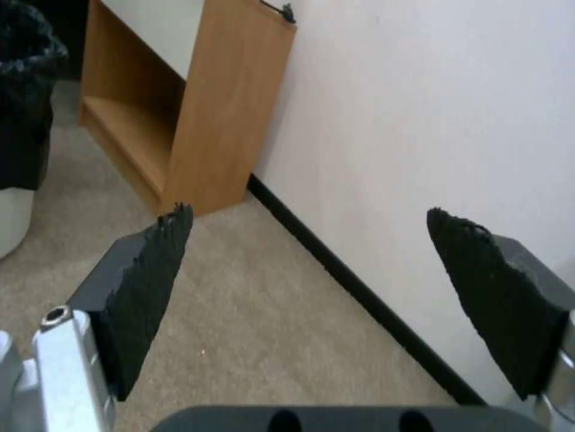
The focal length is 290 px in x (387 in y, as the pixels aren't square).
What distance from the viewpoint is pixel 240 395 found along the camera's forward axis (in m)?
0.533

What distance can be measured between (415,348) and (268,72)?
2.351 ft

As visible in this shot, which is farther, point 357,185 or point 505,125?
point 357,185

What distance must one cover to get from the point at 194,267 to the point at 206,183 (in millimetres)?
188

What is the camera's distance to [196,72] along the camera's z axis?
609mm

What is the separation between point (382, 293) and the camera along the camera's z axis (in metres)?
0.874

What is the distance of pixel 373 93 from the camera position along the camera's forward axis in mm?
802

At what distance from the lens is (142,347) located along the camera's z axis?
0.082 metres

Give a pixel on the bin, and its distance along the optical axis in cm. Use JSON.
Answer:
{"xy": [24, 102], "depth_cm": 42.3}

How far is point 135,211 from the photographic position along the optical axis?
0.724 m

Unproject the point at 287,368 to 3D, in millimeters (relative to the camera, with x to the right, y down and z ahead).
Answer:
(-3, 240, 620)

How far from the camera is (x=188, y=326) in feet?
1.897

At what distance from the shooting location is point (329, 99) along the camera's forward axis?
2.850 feet

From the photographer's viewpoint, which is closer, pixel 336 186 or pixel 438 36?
pixel 438 36

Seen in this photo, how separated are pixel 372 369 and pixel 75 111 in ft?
3.378

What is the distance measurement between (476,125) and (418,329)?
0.435 m

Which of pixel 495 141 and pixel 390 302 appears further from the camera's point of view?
pixel 390 302

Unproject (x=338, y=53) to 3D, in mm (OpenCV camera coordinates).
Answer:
(143, -352, 835)
